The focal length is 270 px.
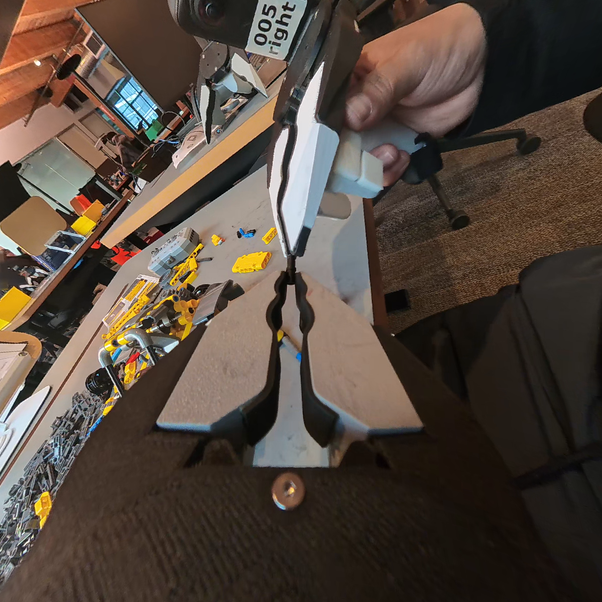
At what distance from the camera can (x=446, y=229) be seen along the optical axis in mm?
1066

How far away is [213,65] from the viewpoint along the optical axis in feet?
1.658

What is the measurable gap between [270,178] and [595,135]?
0.278 meters

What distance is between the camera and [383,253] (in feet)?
3.883

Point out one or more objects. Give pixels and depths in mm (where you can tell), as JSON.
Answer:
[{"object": "yellow beam", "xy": [252, 262], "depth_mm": 324}, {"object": "small dark pin", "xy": [290, 264]}, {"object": "grey block", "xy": [174, 244], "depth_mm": 467}, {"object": "table", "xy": [336, 256], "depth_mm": 253}]

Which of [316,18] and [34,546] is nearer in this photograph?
[34,546]

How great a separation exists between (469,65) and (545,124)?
1345 mm

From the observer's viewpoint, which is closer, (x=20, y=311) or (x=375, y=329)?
(x=375, y=329)

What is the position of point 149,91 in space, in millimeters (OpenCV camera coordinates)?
(-531, -736, 937)

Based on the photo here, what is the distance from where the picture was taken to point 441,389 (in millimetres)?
75

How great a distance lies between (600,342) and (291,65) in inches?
11.17

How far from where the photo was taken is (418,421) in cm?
6.7

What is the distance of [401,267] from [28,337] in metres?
1.112

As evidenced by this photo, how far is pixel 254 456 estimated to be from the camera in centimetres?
18.1

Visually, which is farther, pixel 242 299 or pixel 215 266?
pixel 215 266

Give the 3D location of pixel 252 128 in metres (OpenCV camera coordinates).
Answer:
(-0.090, -0.317, 0.498)

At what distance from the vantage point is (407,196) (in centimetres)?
130.2

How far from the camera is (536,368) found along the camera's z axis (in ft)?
0.681
